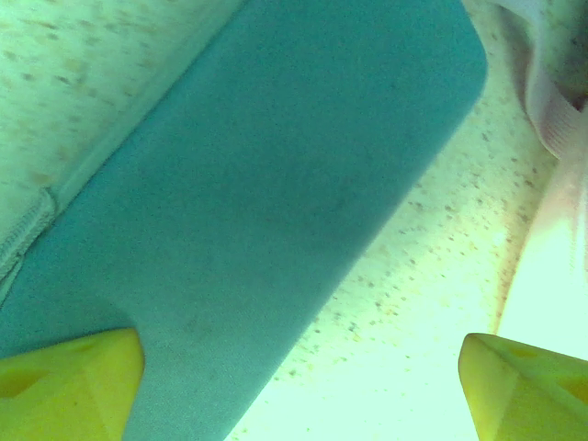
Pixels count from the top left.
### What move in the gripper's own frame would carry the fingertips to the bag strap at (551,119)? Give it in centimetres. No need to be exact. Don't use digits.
Twelve centimetres right; four centimetres up; eleven centimetres forward

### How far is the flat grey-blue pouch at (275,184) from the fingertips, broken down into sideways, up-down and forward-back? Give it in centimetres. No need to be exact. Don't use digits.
One centimetre left; three centimetres up; three centimetres forward

